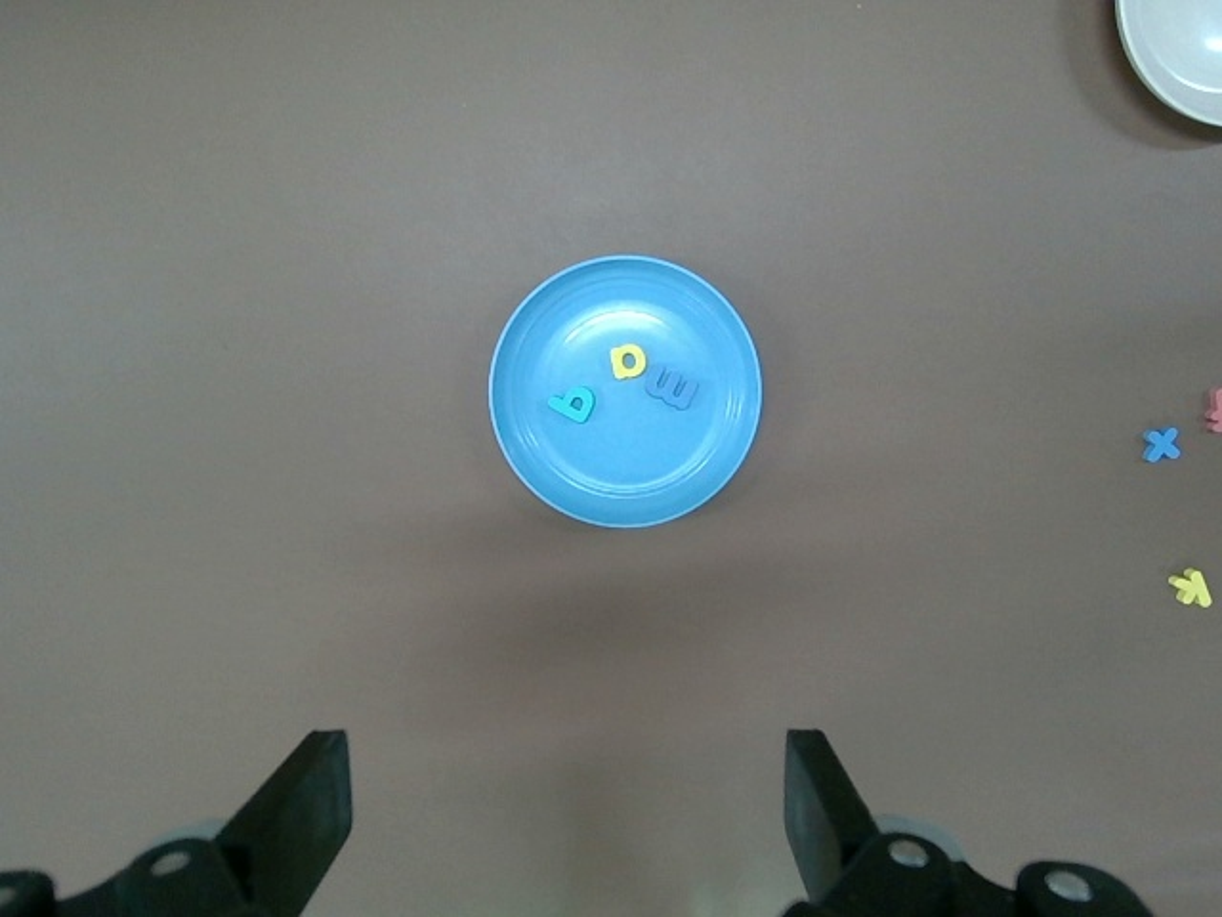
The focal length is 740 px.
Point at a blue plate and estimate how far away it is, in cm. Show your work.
Pixel: (556, 480)
Endpoints: (489, 392), (762, 392)
Span in the image = 762 - 489 = 273 px
Physical span ~ 19.8 cm
Distance from the camera = focal length * physical span / span in the image = 740 * 19.8 / 273 = 53.7 cm
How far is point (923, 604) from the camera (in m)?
0.591
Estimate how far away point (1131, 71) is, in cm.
52.5
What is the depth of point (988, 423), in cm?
56.7
